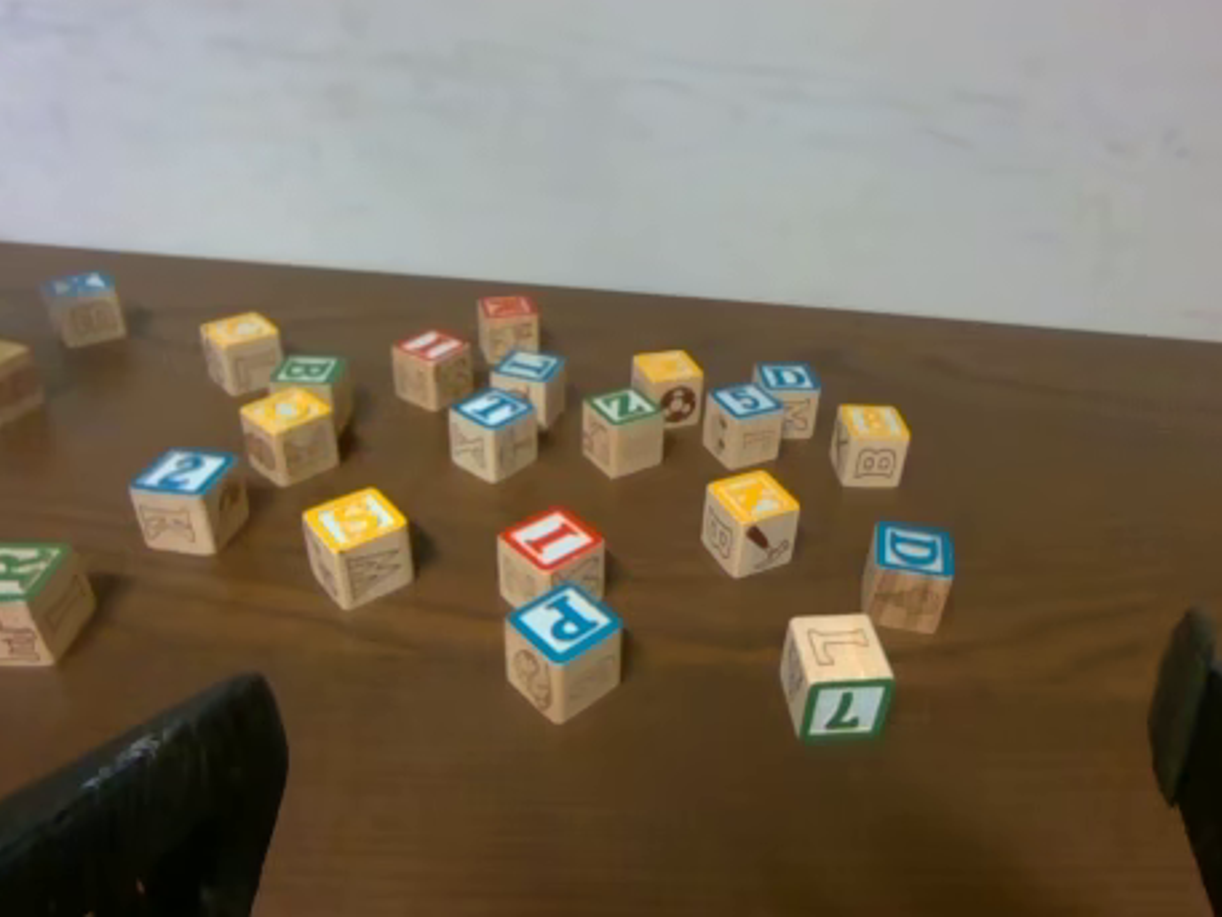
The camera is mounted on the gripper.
**Question:** The block located at [562, 626] or the blue-printed cube located at [913, 554]: which one is nearer the camera?
**Answer:** block

**Question:** To grasp the blue-printed cube located at [913, 554], what opening width is needed? Report lengths in cm. Number only.
**Answer:** 3.4

**Question:** Tell me how wide the block located at [562, 626] is. Report lengths in cm. Number only.
**Answer:** 4.1

